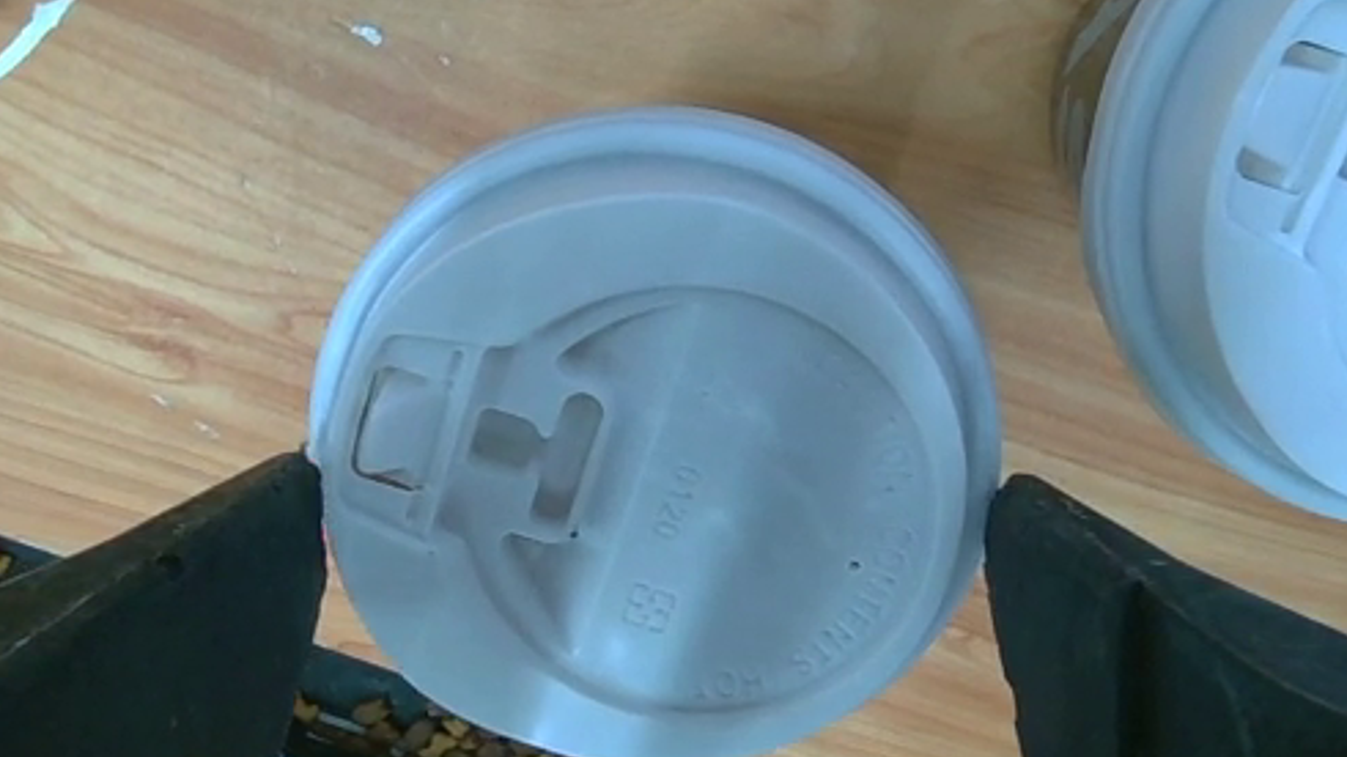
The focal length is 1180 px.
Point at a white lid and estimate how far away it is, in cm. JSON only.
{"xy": [659, 431], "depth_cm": 14.1}
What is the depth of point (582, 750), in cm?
15.4
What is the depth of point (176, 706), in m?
0.107
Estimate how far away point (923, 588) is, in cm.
14.7
